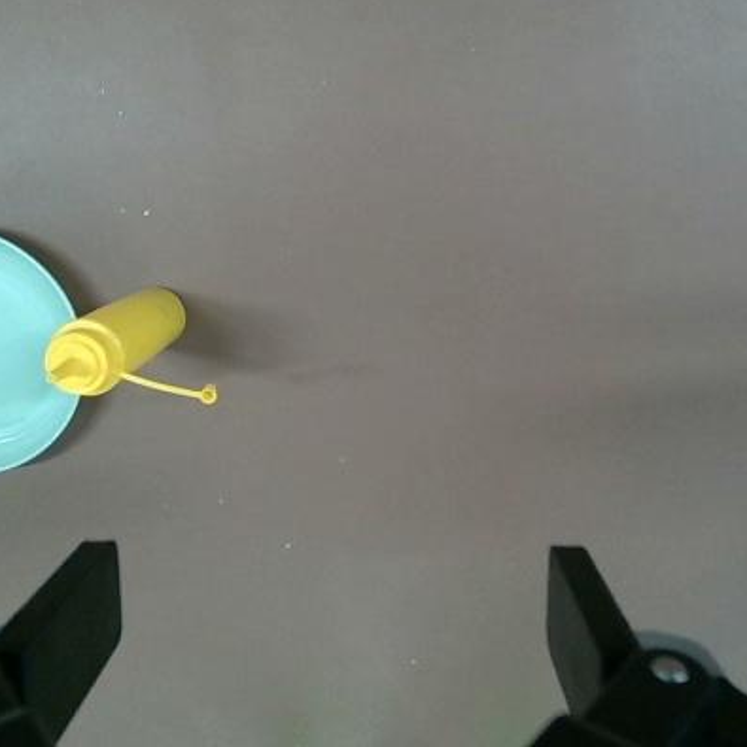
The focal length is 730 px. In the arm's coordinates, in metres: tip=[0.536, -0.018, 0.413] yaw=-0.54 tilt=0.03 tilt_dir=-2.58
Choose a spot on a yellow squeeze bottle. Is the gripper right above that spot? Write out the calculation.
Yellow squeeze bottle: at (95, 354)
Where the gripper would land: (376, 297)
Gap right in the image ~ -0.162 m
Gap up in the image ~ -0.011 m
Image right, in the arm's axes = (cos(yaw), sin(yaw)) = (cos(-0.54), sin(-0.54)) = (0.858, -0.514)
Image up, in the arm's axes = (-sin(yaw), cos(yaw)) = (0.514, 0.858)
Move = gap right * image right + gap up * image up = -0.162 * (0.858, -0.514) + (-0.011) * (0.514, 0.858) = (-0.145, 0.074) m
Target = tip + move = (0.536, -0.018) + (-0.145, 0.074) = (0.391, 0.056) m
Distance to move = sqrt((-0.145)**2 + 0.074**2) = 0.163 m
Lined up (within 0.02 m)? 0.163 >= 0.02, so no
